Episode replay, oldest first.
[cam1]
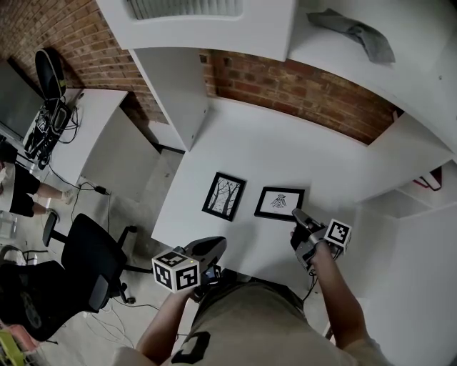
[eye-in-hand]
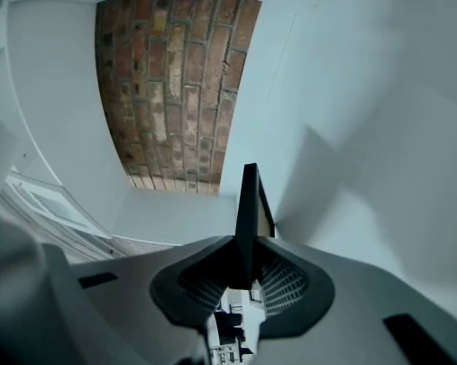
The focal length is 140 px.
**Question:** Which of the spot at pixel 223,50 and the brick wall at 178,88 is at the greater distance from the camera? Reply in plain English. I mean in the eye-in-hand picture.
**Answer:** Between the spot at pixel 223,50 and the brick wall at 178,88, the greater distance from the camera belongs to the brick wall at 178,88.

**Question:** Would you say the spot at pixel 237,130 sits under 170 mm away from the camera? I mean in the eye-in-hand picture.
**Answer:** No.

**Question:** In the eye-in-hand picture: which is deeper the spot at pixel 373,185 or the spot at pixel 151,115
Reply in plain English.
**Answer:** Of the spot at pixel 373,185 and the spot at pixel 151,115, the more remote from the camera is the spot at pixel 151,115.

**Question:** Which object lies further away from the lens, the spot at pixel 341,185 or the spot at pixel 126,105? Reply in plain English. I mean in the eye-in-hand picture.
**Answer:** Comparing the spot at pixel 341,185 with the spot at pixel 126,105, the object at greater depth is the spot at pixel 126,105.

